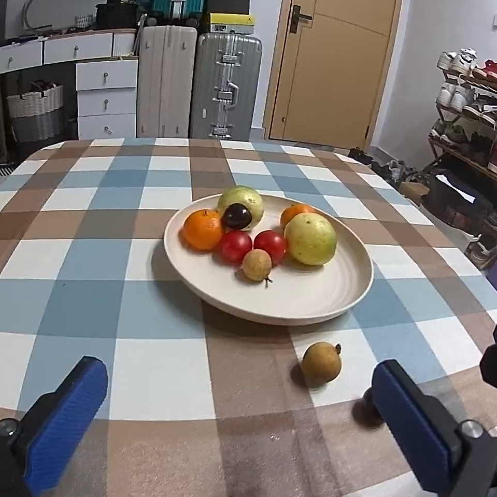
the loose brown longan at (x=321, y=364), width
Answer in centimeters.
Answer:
2.9 cm
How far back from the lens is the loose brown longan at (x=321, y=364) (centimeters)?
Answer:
19.8 cm
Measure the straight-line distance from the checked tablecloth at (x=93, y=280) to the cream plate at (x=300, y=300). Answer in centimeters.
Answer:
18.3 cm
